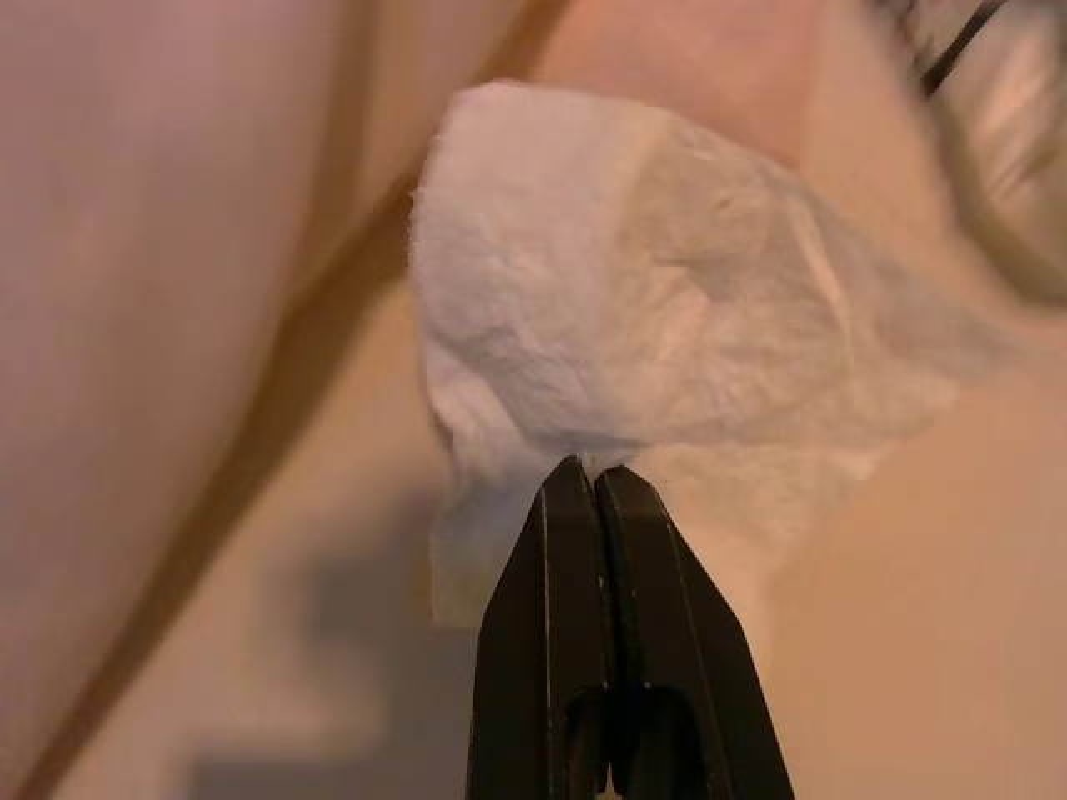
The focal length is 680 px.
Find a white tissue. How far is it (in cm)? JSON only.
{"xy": [642, 299], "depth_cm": 10.4}
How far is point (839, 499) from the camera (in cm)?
12.0
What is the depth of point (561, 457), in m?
0.106
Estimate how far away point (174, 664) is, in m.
0.109
